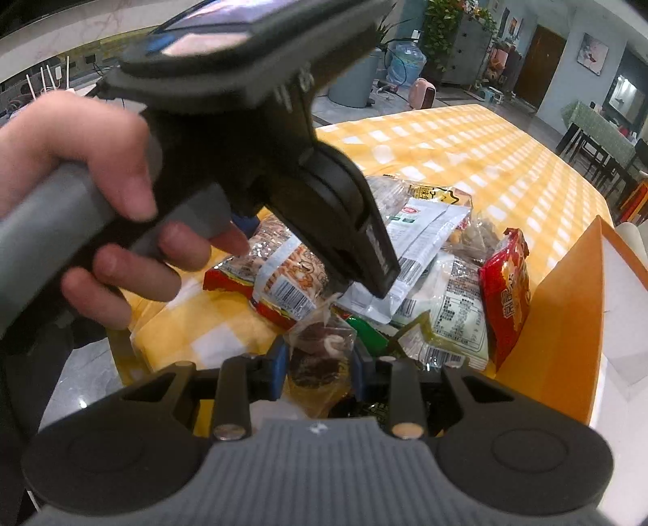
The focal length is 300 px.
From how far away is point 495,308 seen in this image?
8.01 inches

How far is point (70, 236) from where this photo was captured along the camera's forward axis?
0.072 meters

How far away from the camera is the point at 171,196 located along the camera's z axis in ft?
0.316

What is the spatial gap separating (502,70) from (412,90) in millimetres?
3490

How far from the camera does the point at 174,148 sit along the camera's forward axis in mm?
85

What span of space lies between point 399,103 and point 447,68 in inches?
47.00

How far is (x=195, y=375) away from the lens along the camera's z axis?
0.088m

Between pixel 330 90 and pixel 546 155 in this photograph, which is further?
pixel 330 90

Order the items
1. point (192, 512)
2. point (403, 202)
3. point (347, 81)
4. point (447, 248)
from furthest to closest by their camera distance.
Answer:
point (347, 81) → point (403, 202) → point (447, 248) → point (192, 512)

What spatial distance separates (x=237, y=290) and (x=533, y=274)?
1.039 feet

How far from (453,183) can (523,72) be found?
5357 millimetres

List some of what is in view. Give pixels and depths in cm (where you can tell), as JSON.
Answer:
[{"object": "small clear-wrapped dark brown sweet", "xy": [319, 356]}, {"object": "glossy red packet", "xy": [506, 283], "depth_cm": 20.6}]

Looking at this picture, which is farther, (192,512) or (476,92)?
(476,92)

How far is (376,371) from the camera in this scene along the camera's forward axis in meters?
0.096

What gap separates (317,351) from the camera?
126 mm

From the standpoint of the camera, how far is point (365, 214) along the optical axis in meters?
0.108

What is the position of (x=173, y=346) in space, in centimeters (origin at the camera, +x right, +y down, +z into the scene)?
(-9.5, 4.8, 18.1)

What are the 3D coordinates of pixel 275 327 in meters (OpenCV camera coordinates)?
(-0.029, 0.036, 0.202)
